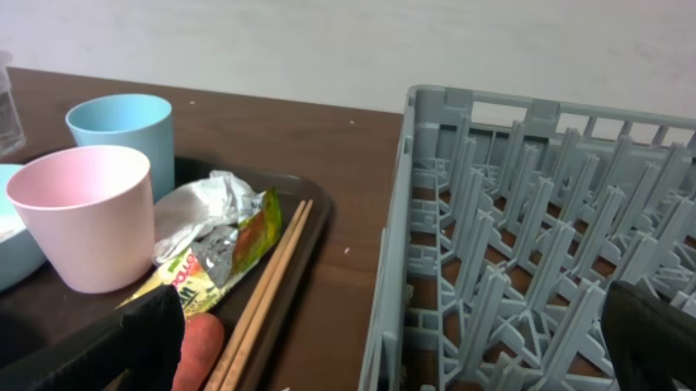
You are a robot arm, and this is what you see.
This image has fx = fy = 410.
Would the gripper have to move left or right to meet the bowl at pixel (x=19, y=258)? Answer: Left
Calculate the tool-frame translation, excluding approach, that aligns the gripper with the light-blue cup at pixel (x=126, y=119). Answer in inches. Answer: 9.4 inches to the left / 1.5 inches down
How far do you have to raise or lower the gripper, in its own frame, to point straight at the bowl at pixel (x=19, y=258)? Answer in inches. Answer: 3.9 inches down
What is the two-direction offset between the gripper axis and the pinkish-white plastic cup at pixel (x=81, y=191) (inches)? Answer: 8.8 inches to the left / 2.5 inches down
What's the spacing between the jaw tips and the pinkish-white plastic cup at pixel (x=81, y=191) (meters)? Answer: Around 0.297 meters
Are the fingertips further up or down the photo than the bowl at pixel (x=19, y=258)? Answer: Down
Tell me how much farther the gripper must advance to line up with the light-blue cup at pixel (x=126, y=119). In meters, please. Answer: Around 0.271 meters
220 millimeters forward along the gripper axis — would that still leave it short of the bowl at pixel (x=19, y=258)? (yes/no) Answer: No
